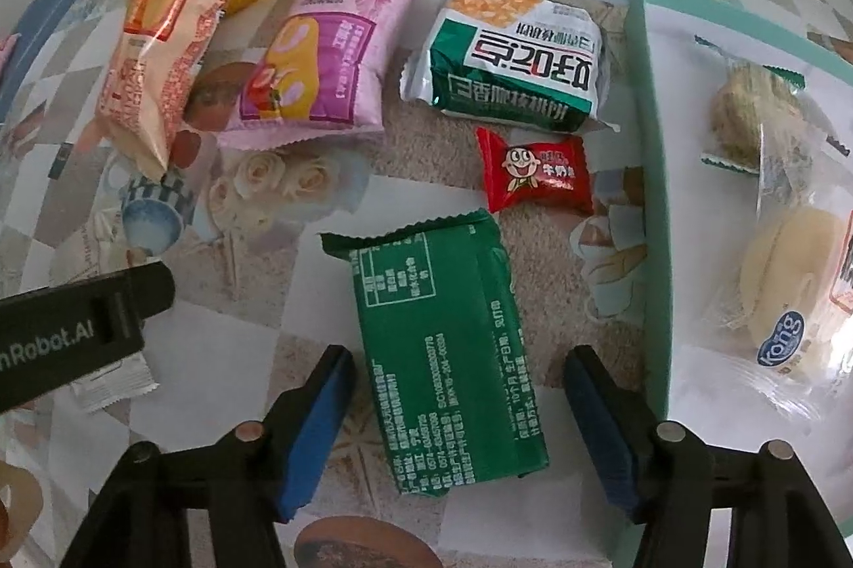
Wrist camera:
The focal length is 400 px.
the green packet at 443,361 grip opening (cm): 4
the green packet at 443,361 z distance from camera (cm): 10
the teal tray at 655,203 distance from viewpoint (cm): 12
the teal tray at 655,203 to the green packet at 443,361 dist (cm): 8
